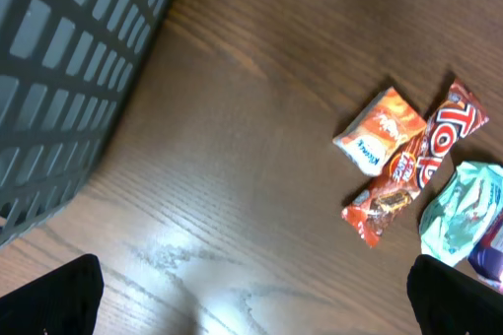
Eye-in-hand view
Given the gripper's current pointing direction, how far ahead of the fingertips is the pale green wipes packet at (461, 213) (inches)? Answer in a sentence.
I'd say 7.1 inches.
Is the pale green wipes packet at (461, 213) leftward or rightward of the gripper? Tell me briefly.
Going by the photo, right.
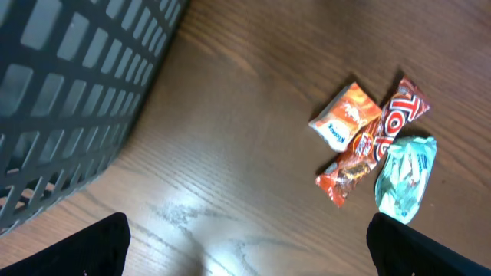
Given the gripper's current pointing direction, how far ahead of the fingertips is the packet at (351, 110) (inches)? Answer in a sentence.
I'd say 8.3 inches.
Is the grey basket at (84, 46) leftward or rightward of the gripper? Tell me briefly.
Going by the photo, left.
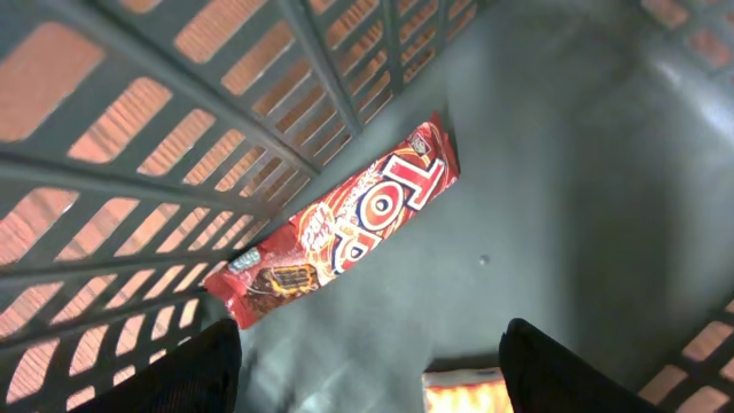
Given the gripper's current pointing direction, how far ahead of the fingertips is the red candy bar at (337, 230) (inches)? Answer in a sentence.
I'd say 5.1 inches.
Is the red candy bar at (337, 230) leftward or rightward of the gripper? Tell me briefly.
Going by the photo, left.
